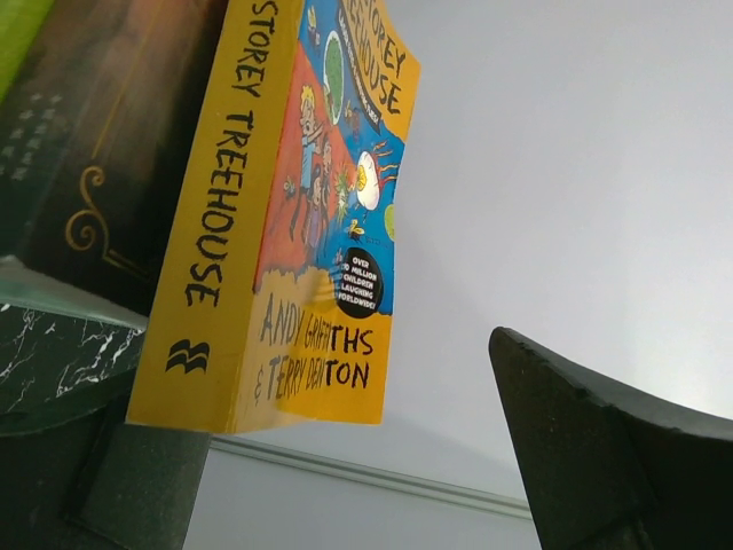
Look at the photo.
Measured from the camera, the surface at (285, 89) is 9.5 cm away.
The distance from the camera to the surface at (99, 461) is 7.6 cm.
The z-distance from the camera to the surface at (506, 446) is 69.6 cm.
The z-distance from the camera to the surface at (192, 448) is 11.7 cm.
